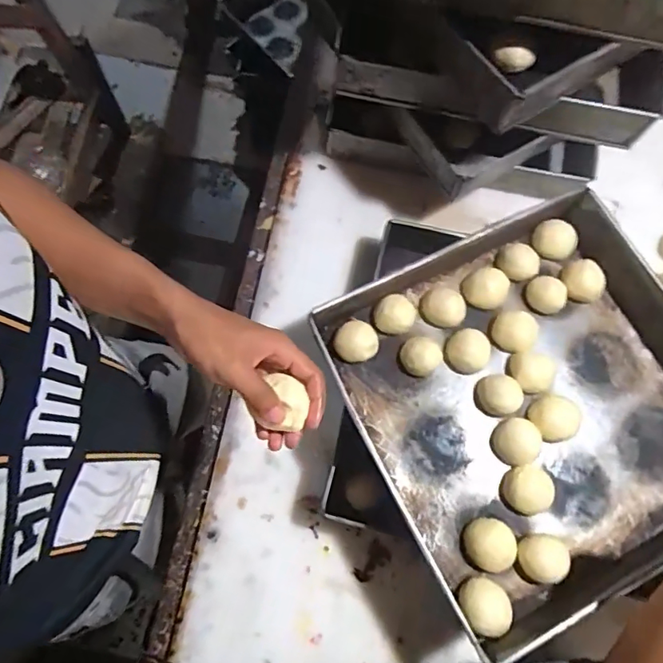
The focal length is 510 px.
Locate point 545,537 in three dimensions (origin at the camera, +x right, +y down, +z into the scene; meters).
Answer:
(0.246, 0.237, 0.588)

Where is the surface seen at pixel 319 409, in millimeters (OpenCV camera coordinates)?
(-10, 70, 461)

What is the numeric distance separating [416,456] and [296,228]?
0.40 meters

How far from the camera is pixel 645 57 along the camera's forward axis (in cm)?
68.4

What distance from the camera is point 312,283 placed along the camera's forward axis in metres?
0.78

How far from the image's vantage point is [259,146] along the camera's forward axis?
88.17 inches

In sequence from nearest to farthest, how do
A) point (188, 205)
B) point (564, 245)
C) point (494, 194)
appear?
1. point (564, 245)
2. point (494, 194)
3. point (188, 205)

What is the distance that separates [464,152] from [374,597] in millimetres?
643

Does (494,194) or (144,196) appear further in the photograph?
(144,196)

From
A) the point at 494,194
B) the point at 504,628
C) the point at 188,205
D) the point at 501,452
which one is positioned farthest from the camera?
the point at 188,205

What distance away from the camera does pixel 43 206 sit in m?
0.46

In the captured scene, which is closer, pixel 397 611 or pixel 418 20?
pixel 418 20

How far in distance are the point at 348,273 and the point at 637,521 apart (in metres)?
0.49

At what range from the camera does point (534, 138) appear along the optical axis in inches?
27.31

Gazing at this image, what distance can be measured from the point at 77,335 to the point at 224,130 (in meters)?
1.95

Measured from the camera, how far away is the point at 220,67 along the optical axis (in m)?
2.19

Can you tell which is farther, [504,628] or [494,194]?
[494,194]

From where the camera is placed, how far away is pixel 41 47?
1.65m

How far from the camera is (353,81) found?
0.67m

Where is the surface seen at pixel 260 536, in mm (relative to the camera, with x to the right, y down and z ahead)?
(-92, 265, 661)

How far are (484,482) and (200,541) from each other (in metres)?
0.36

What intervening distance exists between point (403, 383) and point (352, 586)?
0.864 ft

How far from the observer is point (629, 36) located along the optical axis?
1.760ft
